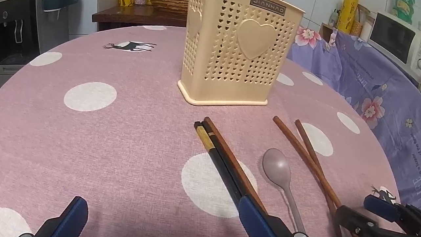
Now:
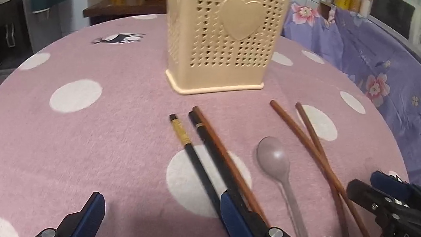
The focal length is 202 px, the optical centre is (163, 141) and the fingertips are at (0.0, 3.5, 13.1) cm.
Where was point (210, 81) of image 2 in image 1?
[221, 95]
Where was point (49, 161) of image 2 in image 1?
[65, 157]
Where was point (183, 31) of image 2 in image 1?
[201, 45]
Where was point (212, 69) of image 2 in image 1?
[223, 84]
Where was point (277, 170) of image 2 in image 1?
[280, 178]
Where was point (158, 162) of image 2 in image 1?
[173, 165]
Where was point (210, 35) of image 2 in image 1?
[226, 52]
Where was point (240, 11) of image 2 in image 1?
[255, 32]
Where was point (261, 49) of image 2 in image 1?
[268, 69]
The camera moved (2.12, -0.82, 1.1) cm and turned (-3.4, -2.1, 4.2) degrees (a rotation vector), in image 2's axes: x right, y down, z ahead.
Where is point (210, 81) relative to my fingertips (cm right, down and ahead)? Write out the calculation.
Same point in image 1: (221, 95)
Lens distortion: small
Without the rotation = (221, 95) rotated by (3.4, 2.1, -4.2) degrees = (226, 77)
Shift in x = 226 - 210 = 16 px
Pixels from centre = 226 - 163 = 63 px
Depth = (focal length · move right - pixels from centre · move ahead) / shift = (202 · 2.12 - 63 · 1.1) / 16 = (428.24 - 69.3) / 16 = 358.94 / 16 = 22.4 cm
Right of the camera ≈ 5.5 cm
Down from the camera ≈ -6.9 cm
Offset = (right, down, depth) - fingertips = (5.5, -6.9, 22.4) - (0.0, 3.5, 13.1) = (5.5, -10.4, 9.3) cm
Would closing now pinch that exact spot? no
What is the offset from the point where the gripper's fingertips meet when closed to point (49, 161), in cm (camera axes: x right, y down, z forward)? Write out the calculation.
Same point in image 1: (65, 157)
Lens distortion: too large to triangulate
Depth by eye ≈ 16.4 cm
Right of the camera ≈ -10.5 cm
Down from the camera ≈ 1.9 cm
Offset = (right, down, depth) - fingertips = (-10.5, 1.9, 16.4) - (0.0, 3.5, 13.1) = (-10.5, -1.6, 3.3) cm
Would closing now pinch that exact spot? no
